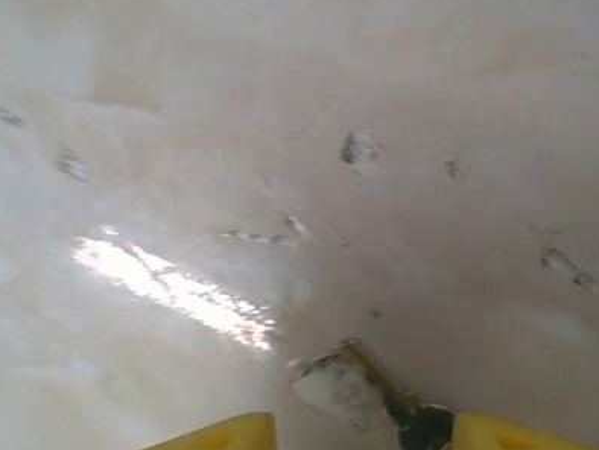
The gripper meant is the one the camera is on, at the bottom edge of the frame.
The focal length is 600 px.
range to the key at (400, 415) from gripper tips: 0.016 m
